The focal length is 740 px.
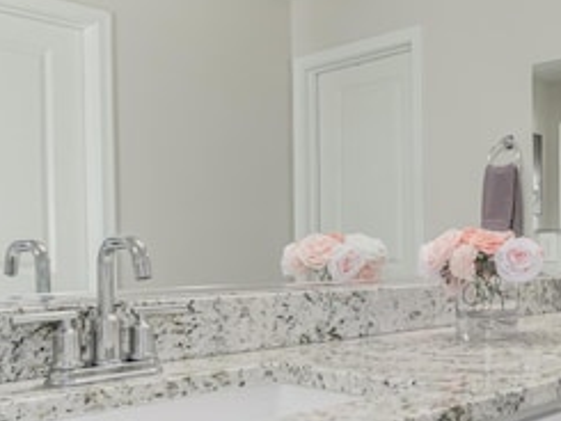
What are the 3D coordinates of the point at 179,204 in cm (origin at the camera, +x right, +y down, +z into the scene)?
(-17, -1, 136)

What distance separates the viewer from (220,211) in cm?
143

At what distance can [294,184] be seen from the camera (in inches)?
60.0

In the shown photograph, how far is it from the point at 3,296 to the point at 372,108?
2.84 ft

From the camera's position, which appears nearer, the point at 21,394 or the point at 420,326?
the point at 21,394

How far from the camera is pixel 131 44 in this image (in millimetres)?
1333

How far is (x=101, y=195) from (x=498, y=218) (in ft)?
3.55

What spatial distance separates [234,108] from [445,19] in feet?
2.27

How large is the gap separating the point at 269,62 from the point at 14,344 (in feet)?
2.30

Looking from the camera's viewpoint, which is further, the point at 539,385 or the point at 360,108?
the point at 360,108

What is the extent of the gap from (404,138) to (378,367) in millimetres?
722

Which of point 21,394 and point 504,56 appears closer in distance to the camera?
point 21,394

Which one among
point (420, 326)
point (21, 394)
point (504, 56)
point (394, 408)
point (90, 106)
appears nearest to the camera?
point (394, 408)

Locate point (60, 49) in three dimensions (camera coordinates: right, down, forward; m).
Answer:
(-0.32, -0.25, 1.25)

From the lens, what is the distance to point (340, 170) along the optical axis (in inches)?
62.7

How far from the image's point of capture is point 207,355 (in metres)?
1.30

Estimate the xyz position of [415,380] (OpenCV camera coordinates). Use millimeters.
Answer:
(190, 240, 1018)

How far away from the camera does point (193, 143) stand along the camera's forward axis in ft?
4.60

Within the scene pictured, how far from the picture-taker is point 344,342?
147cm

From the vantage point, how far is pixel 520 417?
96cm

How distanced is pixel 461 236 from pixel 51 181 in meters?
0.77

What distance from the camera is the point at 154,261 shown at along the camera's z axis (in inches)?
51.8

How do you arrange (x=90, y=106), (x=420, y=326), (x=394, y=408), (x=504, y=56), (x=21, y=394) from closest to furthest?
(x=394, y=408)
(x=21, y=394)
(x=90, y=106)
(x=420, y=326)
(x=504, y=56)
